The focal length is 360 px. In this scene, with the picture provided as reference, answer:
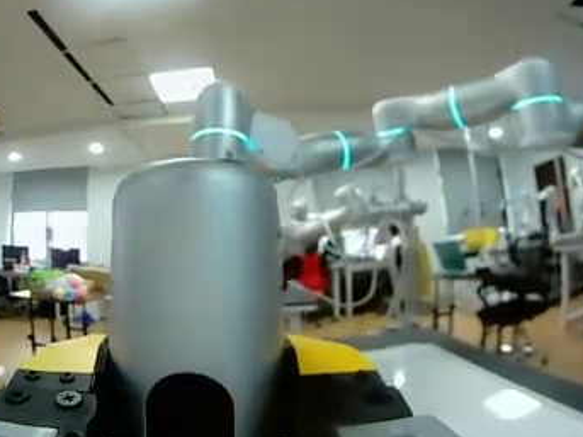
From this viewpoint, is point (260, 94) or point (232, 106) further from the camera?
point (260, 94)

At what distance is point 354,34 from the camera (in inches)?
107.32

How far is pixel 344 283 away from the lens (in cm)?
504.0

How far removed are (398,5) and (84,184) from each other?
4.91m

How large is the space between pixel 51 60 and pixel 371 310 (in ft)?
15.49

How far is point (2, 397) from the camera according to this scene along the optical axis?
0.06 m

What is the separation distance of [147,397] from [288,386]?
0.129 feet

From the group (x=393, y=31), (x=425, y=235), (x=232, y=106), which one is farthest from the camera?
(x=425, y=235)

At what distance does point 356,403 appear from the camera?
3.00 inches

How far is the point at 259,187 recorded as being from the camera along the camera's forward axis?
9.6cm

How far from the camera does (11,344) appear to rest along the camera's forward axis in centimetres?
271.0

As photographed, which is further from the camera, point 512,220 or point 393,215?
point 512,220

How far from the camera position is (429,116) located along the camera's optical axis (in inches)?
31.37

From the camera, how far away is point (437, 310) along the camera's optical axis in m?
2.56

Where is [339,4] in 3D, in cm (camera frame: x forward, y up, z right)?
(230.6, 153.5, 43.0)

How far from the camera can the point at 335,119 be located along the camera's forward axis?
4485 mm

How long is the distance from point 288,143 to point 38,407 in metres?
0.65

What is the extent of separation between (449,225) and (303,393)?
19.367 feet

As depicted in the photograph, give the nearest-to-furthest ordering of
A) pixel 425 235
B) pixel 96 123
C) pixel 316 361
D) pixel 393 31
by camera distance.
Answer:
pixel 316 361 → pixel 393 31 → pixel 96 123 → pixel 425 235

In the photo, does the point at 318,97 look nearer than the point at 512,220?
Yes

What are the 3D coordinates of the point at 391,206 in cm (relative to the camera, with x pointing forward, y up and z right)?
(209.4, 6.0, 60.1)

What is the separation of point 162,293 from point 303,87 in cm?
381.2

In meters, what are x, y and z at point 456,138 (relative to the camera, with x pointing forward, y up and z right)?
(4.899, 1.092, 2.515)
